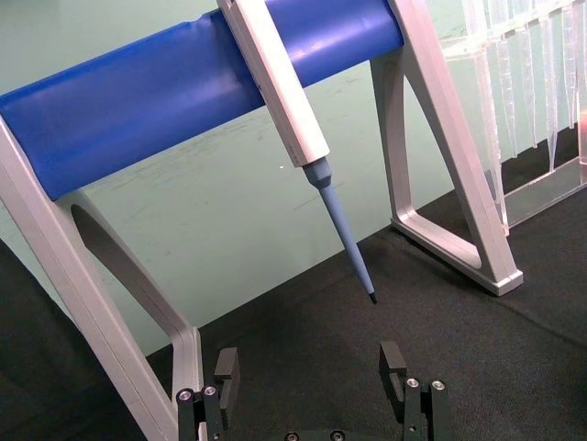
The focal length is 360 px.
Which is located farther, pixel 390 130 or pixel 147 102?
pixel 390 130

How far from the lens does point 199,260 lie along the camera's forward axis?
28.04 inches

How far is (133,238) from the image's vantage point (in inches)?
25.73

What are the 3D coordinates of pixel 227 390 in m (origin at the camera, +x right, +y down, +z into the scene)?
(-0.027, 0.071, 0.146)

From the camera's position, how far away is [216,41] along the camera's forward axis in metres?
0.232

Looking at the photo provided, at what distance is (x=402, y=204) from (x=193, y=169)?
392 millimetres

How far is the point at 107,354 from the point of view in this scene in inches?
9.27

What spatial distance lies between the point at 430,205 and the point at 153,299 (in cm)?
32.6

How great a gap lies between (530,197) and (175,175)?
534 mm

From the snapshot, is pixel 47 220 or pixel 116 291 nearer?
pixel 47 220

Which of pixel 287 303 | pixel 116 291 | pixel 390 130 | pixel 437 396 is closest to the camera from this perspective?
pixel 437 396

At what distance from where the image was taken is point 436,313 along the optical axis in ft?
0.993

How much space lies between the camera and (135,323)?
696mm

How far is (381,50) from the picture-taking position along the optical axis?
252mm

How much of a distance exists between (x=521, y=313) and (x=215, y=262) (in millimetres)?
562

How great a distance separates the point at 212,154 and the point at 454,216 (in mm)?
429

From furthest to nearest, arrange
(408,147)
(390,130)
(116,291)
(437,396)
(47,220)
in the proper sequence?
(408,147) > (116,291) > (390,130) > (47,220) > (437,396)

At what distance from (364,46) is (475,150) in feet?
0.374

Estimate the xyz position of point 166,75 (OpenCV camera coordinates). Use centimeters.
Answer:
(-8.2, -8.9, 23.1)

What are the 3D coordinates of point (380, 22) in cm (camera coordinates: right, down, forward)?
(5.9, -13.3, 24.8)

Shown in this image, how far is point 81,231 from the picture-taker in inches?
11.01

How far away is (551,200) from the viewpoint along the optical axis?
0.359m
